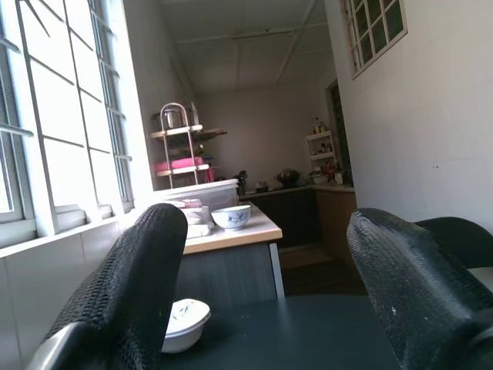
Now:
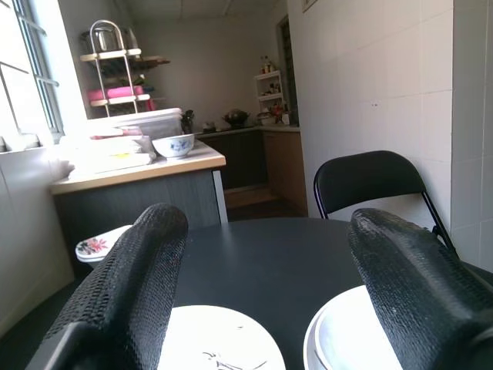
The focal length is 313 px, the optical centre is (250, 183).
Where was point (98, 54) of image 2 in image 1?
[166, 131]
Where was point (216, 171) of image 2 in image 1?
[273, 243]
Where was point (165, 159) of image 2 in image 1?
[222, 229]
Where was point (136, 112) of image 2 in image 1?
[196, 181]
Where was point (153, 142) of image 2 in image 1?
[212, 213]
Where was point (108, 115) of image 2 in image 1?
[171, 185]
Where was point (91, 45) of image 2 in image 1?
[160, 124]
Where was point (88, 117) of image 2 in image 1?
[154, 187]
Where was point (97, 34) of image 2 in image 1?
[166, 114]
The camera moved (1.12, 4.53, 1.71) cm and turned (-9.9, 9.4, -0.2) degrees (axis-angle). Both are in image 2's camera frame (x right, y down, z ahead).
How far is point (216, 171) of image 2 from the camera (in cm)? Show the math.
Match in image 1: (273, 243)
Lens distortion: small
Without the rotation = (273, 243) rotated by (9.9, -9.4, 0.2) degrees = (221, 188)
Disparity in y = 188 - 171 = 17 px
Pixels from centre = 188 - 183 = 5 px
Depth = (focal length * move down - pixels from centre * move ahead) / disparity = (313 * 4.53 - 5 * 1.71) / 17 = (1417.89 - 8.55) / 17 = 1409.34 / 17 = 82.9 cm
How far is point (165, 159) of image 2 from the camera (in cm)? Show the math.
Match in image 1: (222, 229)
Lens distortion: small
Without the rotation = (222, 229) rotated by (9.9, -9.4, 0.2) degrees = (169, 175)
Disparity in y = 175 - 159 = 16 px
Pixels from centre = 175 - 183 = -8 px
Depth = (focal length * move down - pixels from centre * move ahead) / disparity = (313 * 4.53 - (-8) * 1.71) / 16 = (1417.89 - (-13.68)) / 16 = 1431.57 / 16 = 89.5 cm
